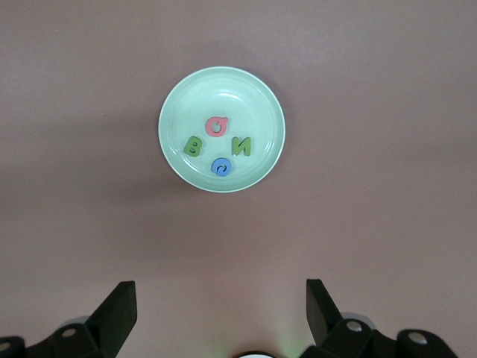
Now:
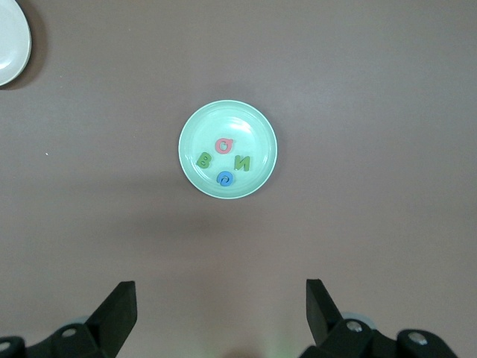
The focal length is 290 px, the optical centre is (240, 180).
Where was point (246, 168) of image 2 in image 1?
[247, 153]
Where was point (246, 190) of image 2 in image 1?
[249, 180]
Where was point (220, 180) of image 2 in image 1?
[215, 170]
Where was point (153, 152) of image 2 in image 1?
[128, 141]
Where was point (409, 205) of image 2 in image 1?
[442, 181]
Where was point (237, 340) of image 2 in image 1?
[248, 336]
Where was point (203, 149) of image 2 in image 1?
[190, 132]
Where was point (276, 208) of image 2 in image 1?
[286, 196]
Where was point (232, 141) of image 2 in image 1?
[227, 119]
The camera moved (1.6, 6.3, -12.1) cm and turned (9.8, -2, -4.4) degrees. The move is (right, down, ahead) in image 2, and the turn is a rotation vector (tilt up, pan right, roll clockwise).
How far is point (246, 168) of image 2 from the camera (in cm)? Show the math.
Match in image 1: (247, 153)
Lens distortion: small
With the camera's turn undone = (247, 153) rotated by (-9.8, 2, 4.4) degrees = (257, 204)
Shift in y = 204 - 168 = 36 px
Pixels from centre = 204 - 180 = 24 px
Depth = (focal length * move down - pixels from centre * move ahead) / shift = (290 * 6.3 - 24 * (-12.1)) / 36 = (1827 - (-290.4)) / 36 = 2117.4 / 36 = 58.8 cm
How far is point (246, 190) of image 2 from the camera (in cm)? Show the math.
Match in image 1: (249, 180)
Lens distortion: small
With the camera's turn undone = (249, 180) rotated by (-9.8, 2, 4.4) degrees = (257, 231)
Shift in y = 231 - 190 = 41 px
Pixels from centre = 231 - 180 = 51 px
Depth = (focal length * move down - pixels from centre * move ahead) / shift = (290 * 6.3 - 51 * (-12.1)) / 41 = (1827 - (-617.1)) / 41 = 2444.1 / 41 = 59.6 cm
